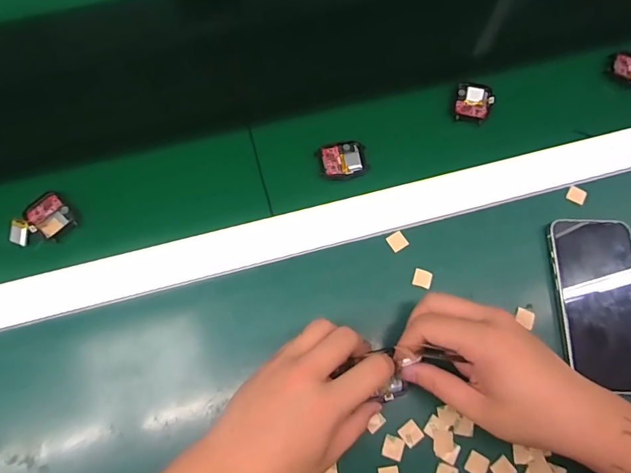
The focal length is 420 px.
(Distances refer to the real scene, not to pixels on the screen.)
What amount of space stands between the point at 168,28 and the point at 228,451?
0.65 m

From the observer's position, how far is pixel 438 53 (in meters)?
0.97

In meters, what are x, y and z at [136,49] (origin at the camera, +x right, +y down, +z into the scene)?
(-0.271, -0.284, 0.625)

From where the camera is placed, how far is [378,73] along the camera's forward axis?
1.04m

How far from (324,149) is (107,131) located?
1.232 ft

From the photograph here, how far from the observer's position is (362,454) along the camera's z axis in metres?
0.33

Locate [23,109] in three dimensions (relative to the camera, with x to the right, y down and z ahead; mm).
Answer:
(-358, -156, 504)

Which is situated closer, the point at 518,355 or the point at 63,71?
the point at 518,355

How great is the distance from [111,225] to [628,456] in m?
0.61

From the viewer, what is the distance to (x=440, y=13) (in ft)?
2.99

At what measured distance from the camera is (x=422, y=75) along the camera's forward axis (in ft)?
3.34

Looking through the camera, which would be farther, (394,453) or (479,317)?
(394,453)

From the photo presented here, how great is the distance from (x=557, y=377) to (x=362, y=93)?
0.93 meters

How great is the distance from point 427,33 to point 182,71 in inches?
22.49

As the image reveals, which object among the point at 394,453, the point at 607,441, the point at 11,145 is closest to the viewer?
the point at 607,441

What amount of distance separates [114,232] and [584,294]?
0.58 meters

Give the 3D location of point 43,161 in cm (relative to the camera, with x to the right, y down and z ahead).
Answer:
(-34.1, -9.5, 51.8)

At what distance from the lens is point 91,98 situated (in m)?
0.58

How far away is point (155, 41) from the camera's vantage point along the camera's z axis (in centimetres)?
64.6

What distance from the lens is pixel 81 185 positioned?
22.45 inches

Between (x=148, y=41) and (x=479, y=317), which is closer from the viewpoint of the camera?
(x=479, y=317)

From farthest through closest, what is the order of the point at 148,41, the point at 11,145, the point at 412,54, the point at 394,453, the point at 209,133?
the point at 412,54, the point at 209,133, the point at 148,41, the point at 11,145, the point at 394,453

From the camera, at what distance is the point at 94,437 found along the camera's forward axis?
1.067 ft
